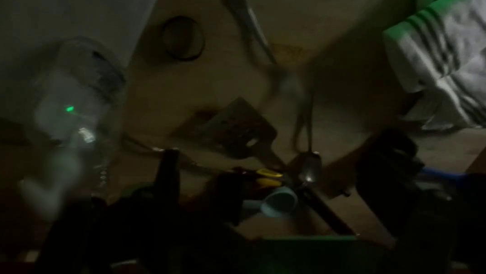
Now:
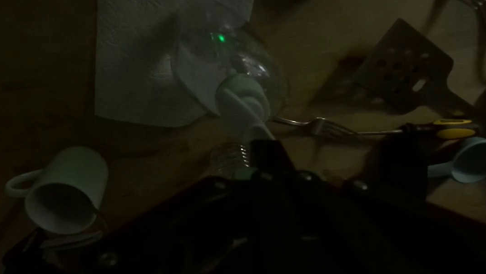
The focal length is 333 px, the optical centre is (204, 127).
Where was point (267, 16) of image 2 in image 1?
[143, 64]
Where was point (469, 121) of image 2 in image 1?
[281, 175]
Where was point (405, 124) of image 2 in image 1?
[237, 167]
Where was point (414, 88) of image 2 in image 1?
[248, 144]
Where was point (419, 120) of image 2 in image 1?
[248, 166]
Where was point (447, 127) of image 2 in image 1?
[264, 176]
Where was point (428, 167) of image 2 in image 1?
[244, 201]
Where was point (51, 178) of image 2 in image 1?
out of view
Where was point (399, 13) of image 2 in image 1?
[243, 92]
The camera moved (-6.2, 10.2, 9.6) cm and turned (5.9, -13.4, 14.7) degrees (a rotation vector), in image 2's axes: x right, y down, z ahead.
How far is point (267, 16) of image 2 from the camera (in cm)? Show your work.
In image 1: (143, 64)
Lens distortion: small
Without the rotation = (143, 64) rotated by (-5.9, 13.4, -14.7) degrees = (212, 107)
Shift in y = 107 - 16 = 91 px
Pixels from centre = 107 - 127 = -20 px
Depth = (focal length * move down - pixels from centre * move ahead) / shift = (333 * 10.2 - (-20) * 9.6) / 91 = (3396.6 - (-192)) / 91 = 3588.6 / 91 = 39.4 cm
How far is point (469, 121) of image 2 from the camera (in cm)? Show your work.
In image 1: (281, 175)
Lens distortion: small
Without the rotation = (281, 175) rotated by (-5.9, 13.4, -14.7) degrees = (387, 182)
Shift in x = 387 - 469 = -82 px
Pixels from centre = 387 - 204 = 183 px
Depth = (focal length * move right - pixels from centre * move ahead) / shift = (333 * (-6.2) - 183 * 9.6) / (-82) = (-2064.6 - 1756.8) / (-82) = -3821.4 / (-82) = 46.6 cm
